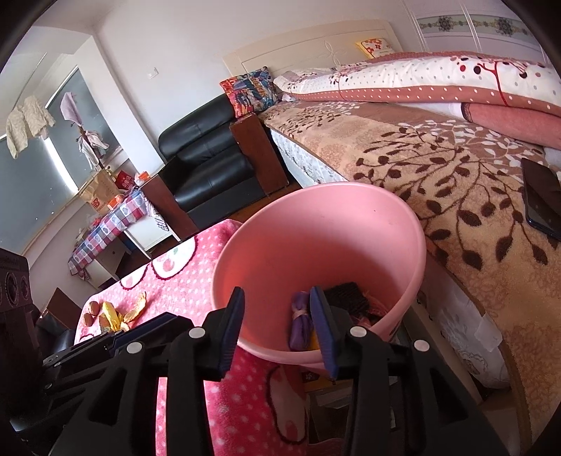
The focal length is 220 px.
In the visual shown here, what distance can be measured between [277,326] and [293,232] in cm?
13.3

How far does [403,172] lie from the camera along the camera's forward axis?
0.863 ft

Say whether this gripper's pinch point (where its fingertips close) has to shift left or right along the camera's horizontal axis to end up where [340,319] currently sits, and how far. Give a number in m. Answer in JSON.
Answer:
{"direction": "right", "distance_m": 0.027}

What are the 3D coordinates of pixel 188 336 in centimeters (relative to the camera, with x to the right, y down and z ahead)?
(-3.6, 3.9, 7.4)

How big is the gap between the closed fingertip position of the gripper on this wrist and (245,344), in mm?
60

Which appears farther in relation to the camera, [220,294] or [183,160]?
[183,160]

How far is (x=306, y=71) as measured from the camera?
1.159 m

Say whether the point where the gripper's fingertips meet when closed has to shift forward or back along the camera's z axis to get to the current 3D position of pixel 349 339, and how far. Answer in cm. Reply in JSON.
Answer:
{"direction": "back", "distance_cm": 5.4}

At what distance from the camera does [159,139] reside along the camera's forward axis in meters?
1.576

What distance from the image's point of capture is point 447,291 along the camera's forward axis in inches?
7.70

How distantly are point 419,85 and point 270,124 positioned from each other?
0.847 metres

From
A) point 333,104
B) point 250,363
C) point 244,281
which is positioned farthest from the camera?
point 333,104

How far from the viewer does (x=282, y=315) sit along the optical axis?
298 mm

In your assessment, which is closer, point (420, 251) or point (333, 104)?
point (420, 251)

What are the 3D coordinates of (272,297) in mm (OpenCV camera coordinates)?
(-8, 83, 299)

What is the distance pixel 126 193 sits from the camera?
1559mm

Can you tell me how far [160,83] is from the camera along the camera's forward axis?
135.5 centimetres

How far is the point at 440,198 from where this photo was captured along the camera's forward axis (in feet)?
0.655

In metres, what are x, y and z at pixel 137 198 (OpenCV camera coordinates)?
(-1.005, -0.281, 1.279)

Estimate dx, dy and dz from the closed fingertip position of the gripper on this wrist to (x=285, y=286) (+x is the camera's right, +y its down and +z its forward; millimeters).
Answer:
(10, 35, 192)

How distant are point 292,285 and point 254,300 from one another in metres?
0.083

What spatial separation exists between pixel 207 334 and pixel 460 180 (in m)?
0.301

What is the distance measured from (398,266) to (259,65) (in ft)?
6.151

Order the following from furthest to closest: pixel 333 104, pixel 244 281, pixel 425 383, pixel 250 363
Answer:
pixel 333 104, pixel 244 281, pixel 250 363, pixel 425 383

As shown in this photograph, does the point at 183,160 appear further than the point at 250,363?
Yes

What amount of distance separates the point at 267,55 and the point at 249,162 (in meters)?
1.051

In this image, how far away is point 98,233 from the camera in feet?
4.361
